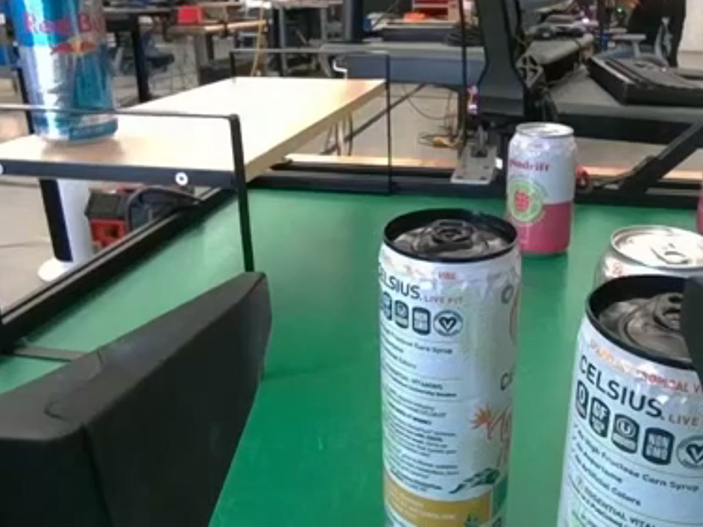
If a sheet slid horizontally across the camera's lens and covered the white can at (448, 252) before the blue-tabbed can at (57, 8), which side did it come in from, left or right?
a: right b: left
a

If someone said the blue-tabbed can at (57, 8) is farther from the camera than the white can at (448, 252), would they be wrong or right?
a: wrong b: right
b

Put a dot at the midpoint of the blue-tabbed can at (57, 8) and the white can at (448, 252): is the white can at (448, 252) to the dot's left or right?
a: left b: right
b

